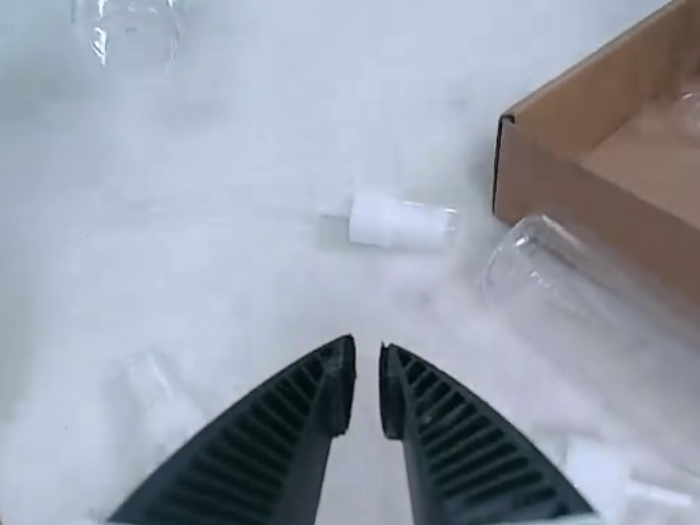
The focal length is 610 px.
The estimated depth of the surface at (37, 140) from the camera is 0.306 m.
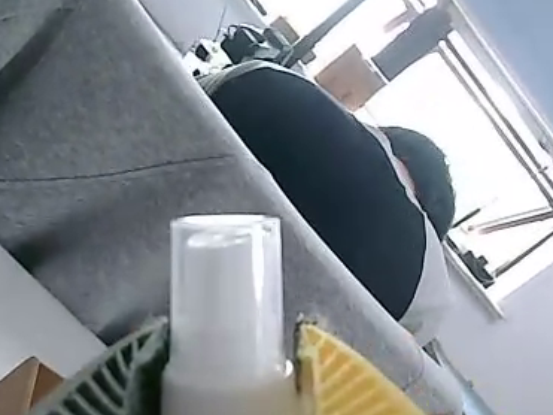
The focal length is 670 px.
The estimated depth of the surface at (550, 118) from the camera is 2.467 m.
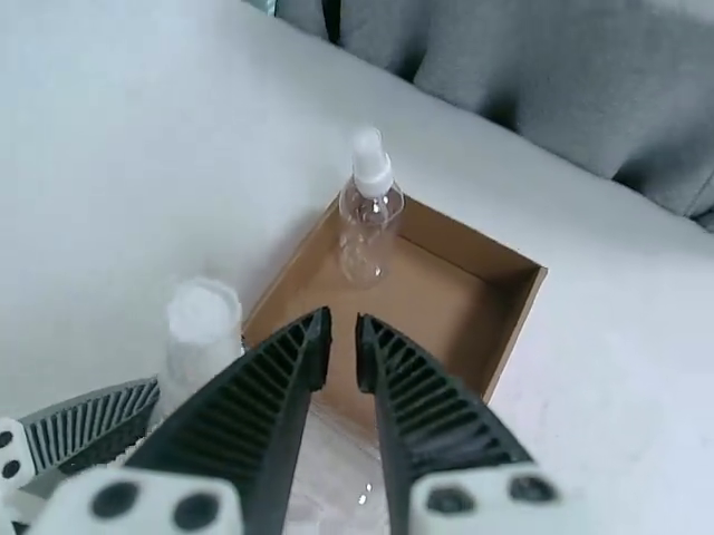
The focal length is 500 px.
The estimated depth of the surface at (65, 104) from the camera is 0.477 m.
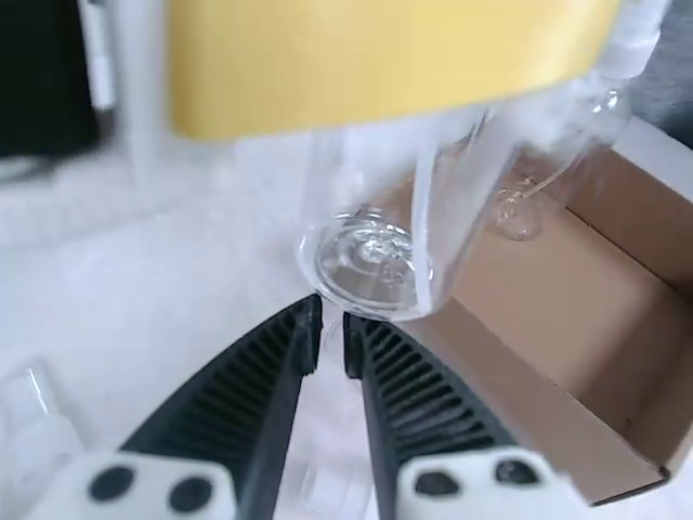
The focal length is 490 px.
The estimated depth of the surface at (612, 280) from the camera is 0.321 m.
